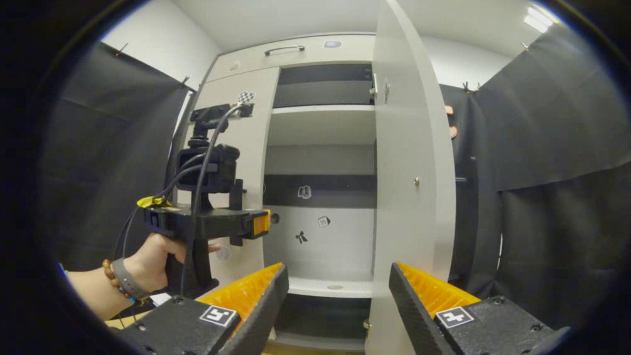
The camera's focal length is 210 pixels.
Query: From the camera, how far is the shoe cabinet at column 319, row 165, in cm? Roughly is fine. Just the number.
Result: 70
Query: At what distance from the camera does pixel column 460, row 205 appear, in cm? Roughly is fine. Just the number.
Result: 78
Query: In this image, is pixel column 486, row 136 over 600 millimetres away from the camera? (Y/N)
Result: Y
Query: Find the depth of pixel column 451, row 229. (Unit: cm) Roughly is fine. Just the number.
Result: 10
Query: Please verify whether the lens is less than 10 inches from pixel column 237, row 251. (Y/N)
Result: N
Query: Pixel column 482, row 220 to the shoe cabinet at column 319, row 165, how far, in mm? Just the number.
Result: 871
